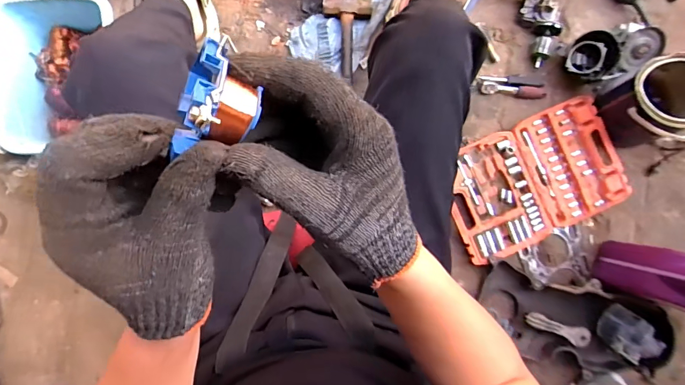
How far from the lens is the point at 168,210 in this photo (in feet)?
0.628

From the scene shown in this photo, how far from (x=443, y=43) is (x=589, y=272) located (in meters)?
0.691

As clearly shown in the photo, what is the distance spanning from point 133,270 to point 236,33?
29.76 inches

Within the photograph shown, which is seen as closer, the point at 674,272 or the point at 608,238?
the point at 674,272

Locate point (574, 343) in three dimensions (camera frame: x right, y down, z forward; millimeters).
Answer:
(491, 321, 860)

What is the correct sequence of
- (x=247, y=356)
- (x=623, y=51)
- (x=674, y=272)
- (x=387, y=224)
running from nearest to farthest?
(x=387, y=224)
(x=247, y=356)
(x=674, y=272)
(x=623, y=51)

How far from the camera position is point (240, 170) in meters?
0.198

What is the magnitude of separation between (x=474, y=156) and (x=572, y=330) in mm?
421

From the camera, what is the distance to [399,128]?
47.1 centimetres

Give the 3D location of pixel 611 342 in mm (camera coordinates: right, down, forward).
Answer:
(572, 318, 862)

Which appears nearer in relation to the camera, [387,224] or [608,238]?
[387,224]

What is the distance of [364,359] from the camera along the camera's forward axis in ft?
1.416

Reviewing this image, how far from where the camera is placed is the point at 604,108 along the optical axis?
2.692ft

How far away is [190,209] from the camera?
7.73 inches

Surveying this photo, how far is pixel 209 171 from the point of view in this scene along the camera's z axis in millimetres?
189

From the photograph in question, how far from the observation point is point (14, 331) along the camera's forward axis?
828 millimetres

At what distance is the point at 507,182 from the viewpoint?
2.816ft

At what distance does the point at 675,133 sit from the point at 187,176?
0.986m

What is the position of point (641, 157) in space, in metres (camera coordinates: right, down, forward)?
(0.652, -0.075, 0.884)

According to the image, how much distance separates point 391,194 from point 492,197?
695mm

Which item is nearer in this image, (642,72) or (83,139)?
(83,139)

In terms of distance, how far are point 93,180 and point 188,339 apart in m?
0.129

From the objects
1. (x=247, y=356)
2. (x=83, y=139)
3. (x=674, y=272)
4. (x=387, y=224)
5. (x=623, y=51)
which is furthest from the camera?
(x=623, y=51)
